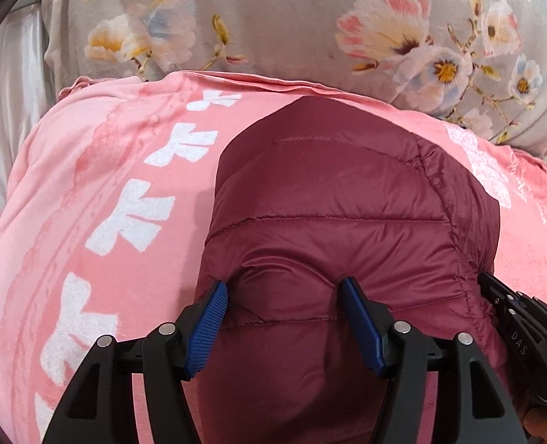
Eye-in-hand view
Relative to the camera, the maroon quilted puffer jacket at pixel column 339, row 203 sits at a depth of 12.5 cm.
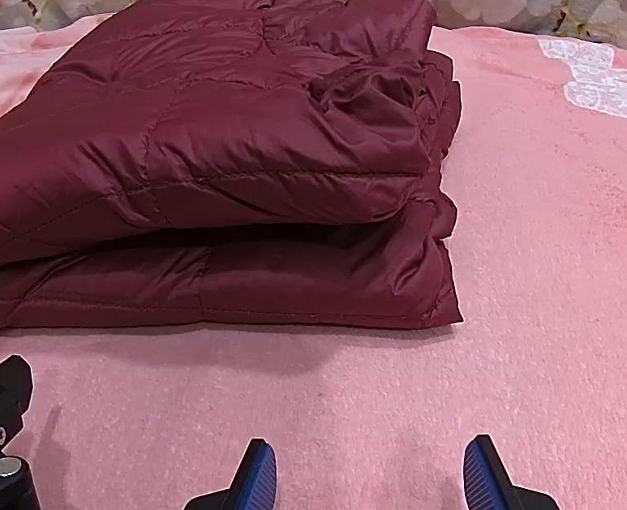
Relative to the camera, the spot at column 426, row 423 sits at a depth of 15.4 cm.
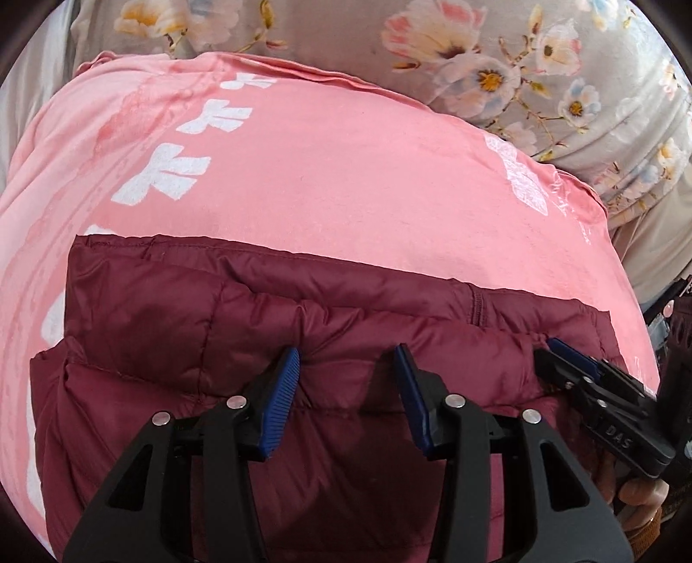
Relative to the camera, the spot at column 380, row 381 sits at a depth of 11.5 cm.
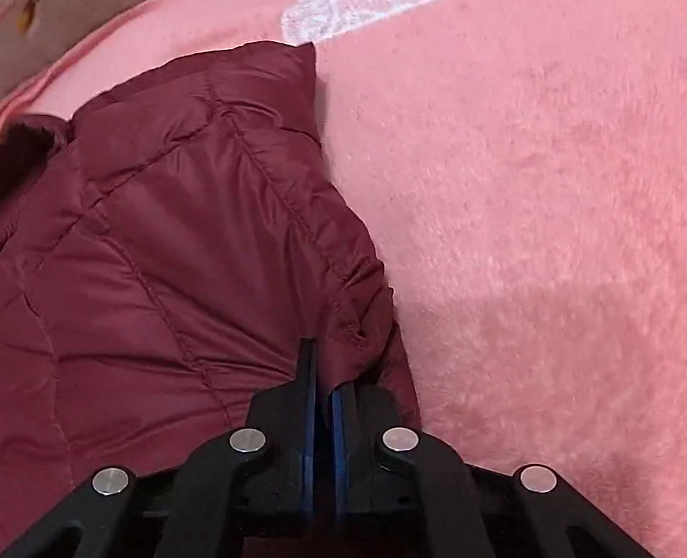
Relative to the camera, the jacket at pixel column 125, row 280 sits at a depth of 14.4 cm.
